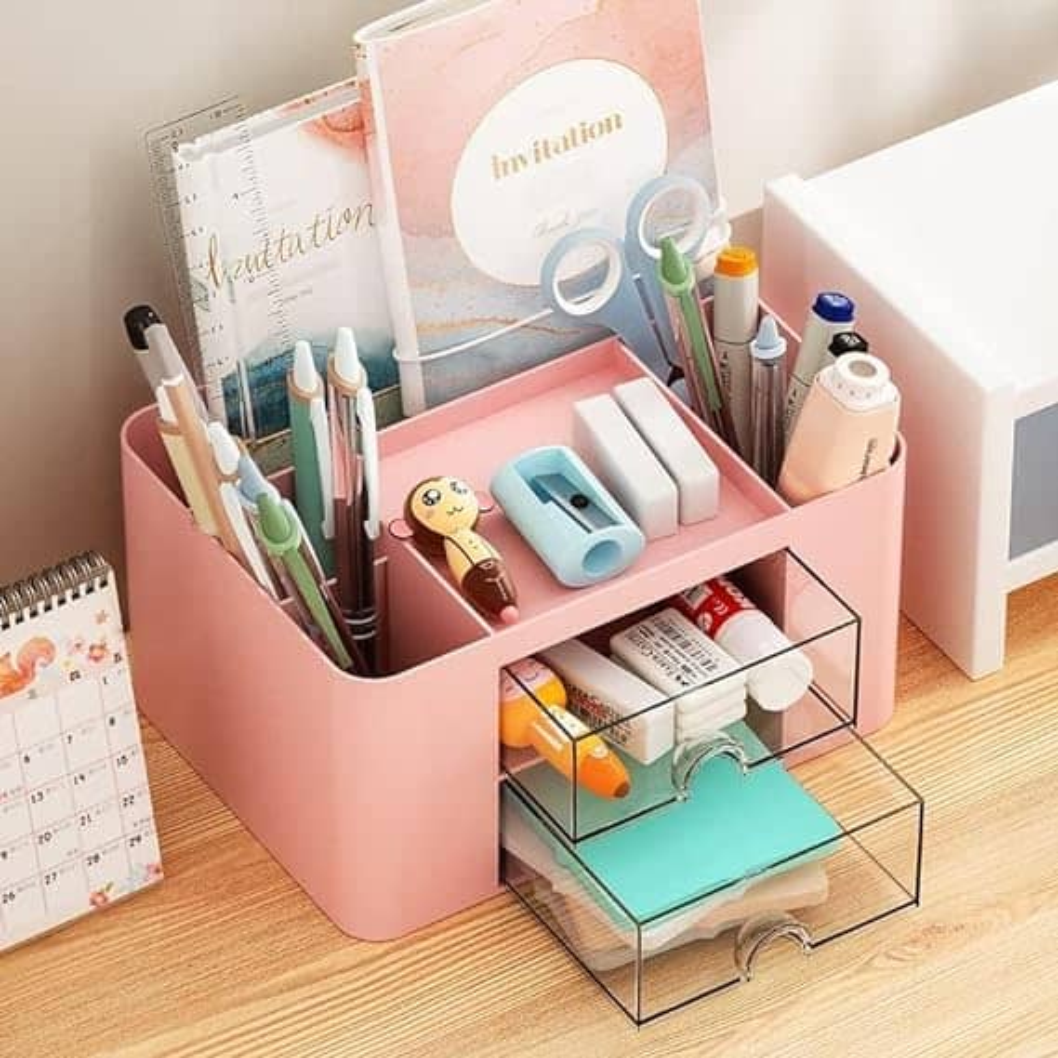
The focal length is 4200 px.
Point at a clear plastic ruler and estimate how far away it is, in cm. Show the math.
Location: (194, 240)
Edge pixels: (194, 114), (250, 437)
Size in pixels = √((250 - 194)² + (437 - 114)²) = 328 px
Actual size ≈ 11.5 cm
Distance = focal length · actual size / size in pixels = 4200 · 11.5 / 328 = 147.3 cm
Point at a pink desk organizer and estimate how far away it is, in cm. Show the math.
Location: (436, 720)
Edge pixels: (168, 737), (899, 491)
Size in pixels = √((899 - 168)² + (737 - 491)²) = 771 px
Actual size ≈ 26.8 cm
Distance = focal length · actual size / size in pixels = 4200 · 26.8 / 771 = 146.0 cm
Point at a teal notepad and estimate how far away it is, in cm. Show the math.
Location: (705, 837)
Edge pixels: (560, 863), (817, 804)
Size in pixels = √((817 - 560)² + (863 - 804)²) = 264 px
Actual size ≈ 9.1 cm
Distance = focal length · actual size / size in pixels = 4200 · 9.1 / 264 = 144.8 cm
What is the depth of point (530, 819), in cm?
146.5
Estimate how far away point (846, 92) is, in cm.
165.5
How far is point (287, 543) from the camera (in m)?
1.397
